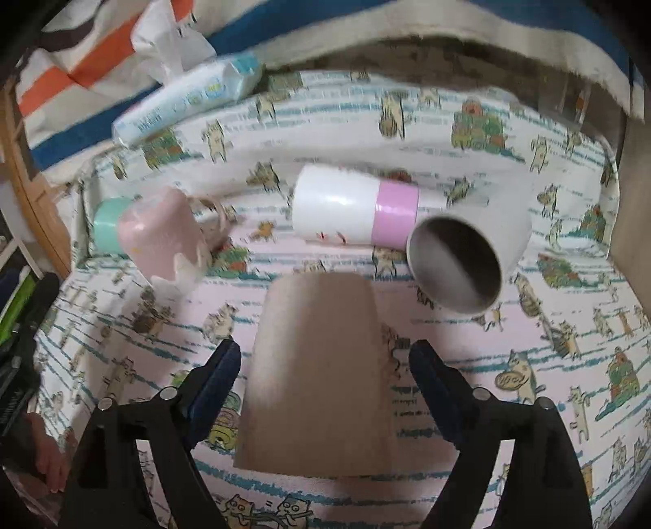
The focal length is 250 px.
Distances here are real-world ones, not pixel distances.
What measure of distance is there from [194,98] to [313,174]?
0.579 ft

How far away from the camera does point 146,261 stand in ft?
0.623

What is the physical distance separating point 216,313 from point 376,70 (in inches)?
14.70

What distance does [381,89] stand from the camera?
7.87 inches

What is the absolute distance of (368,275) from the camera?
22.3cm

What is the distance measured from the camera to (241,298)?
0.218 m

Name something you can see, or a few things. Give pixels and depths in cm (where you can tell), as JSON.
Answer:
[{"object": "pink mug", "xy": [161, 240], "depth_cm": 18.5}, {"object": "beige cup", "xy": [317, 374]}, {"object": "mint cup", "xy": [107, 223]}]

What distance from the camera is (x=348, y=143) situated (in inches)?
9.19

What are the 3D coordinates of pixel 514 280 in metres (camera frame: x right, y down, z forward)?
(0.186, 0.005, 0.194)

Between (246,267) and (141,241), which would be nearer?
(141,241)

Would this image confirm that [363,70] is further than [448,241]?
Yes

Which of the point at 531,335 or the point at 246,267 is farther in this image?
the point at 246,267

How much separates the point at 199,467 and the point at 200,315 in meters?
0.135

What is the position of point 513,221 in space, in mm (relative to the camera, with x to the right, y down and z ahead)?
(143, -41, 148)

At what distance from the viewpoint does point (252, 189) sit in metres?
0.291

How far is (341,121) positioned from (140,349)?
0.298 m

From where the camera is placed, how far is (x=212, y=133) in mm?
235

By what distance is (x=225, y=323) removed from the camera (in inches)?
7.85
